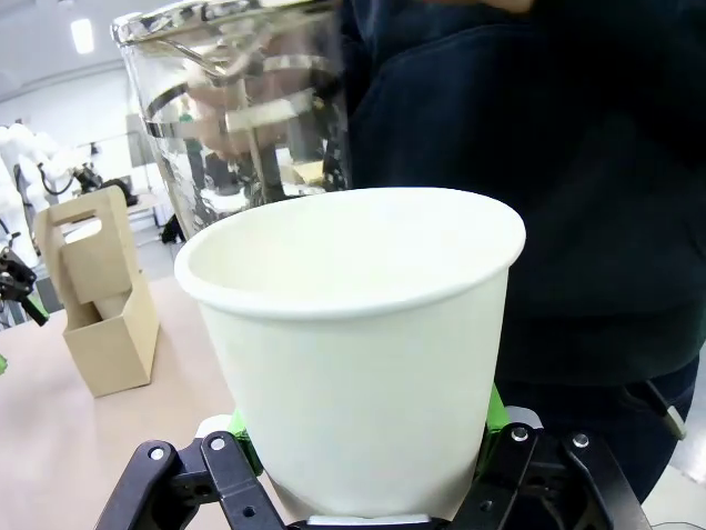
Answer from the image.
### Calculate the distance from the spot at (155, 403) to the spot at (122, 303).
[A] 77mm
[B] 35mm
[C] 170mm
[D] 16mm
[C] 170mm

### Between the spot at (178, 432) and the spot at (104, 485), what's the distance?
[A] 94mm
[B] 45mm
[A] 94mm

### please estimate depth for the spot at (104, 485)
[A] 275mm
[B] 1214mm
[C] 578mm
[A] 275mm

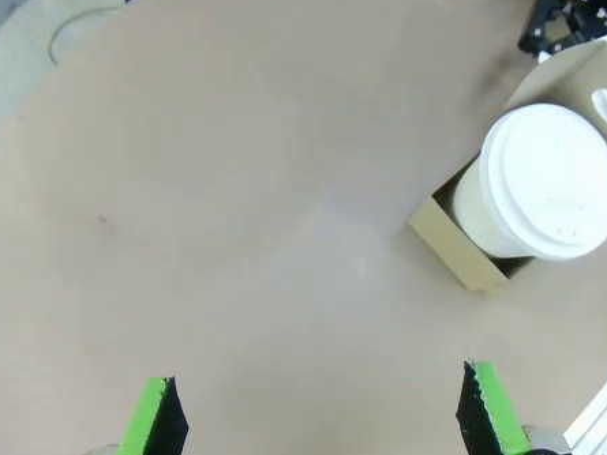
### Calculate the distance from the spot at (383, 363) to the spot at (229, 177).
[A] 209mm
[B] 330mm
[A] 209mm

### Between the spot at (72, 432) and the spot at (471, 135), what's the distance?
[A] 460mm
[B] 262mm
[C] 807mm
[D] 1418mm
[A] 460mm

### please estimate depth for the spot at (229, 177)
[A] 433mm
[B] 120mm
[C] 823mm
[D] 227mm
[A] 433mm

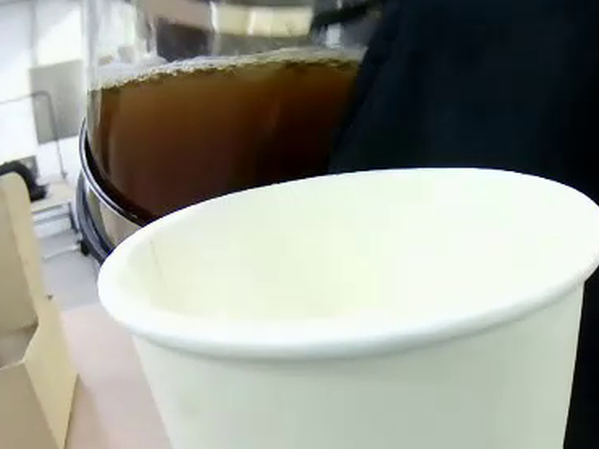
### Calculate the distance from the spot at (133, 430) to the spot at (12, 88).
[A] 11037mm
[B] 35735mm
[C] 19859mm
[D] 6134mm
[D] 6134mm

### Between the spot at (37, 121) and the spot at (364, 414), what's the distance?
[A] 3732mm
[B] 18781mm
[C] 6395mm
[D] 10959mm
[C] 6395mm

### please estimate depth for the spot at (104, 317)
[A] 753mm
[B] 374mm
[A] 753mm

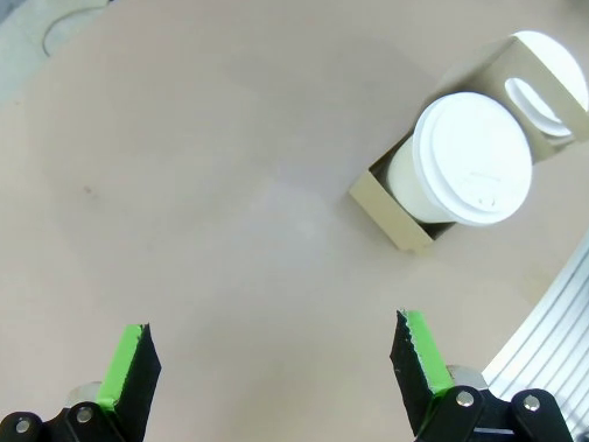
### Calculate the distance from the spot at (217, 102) to the spot at (263, 223).
[A] 80mm
[B] 239mm
[C] 138mm
[C] 138mm

### Between the spot at (458, 419) and the spot at (112, 126), what's the distance?
[A] 678mm
[B] 435mm
[B] 435mm

### please estimate depth for the spot at (458, 419)
[A] 85mm
[B] 41mm
[A] 85mm

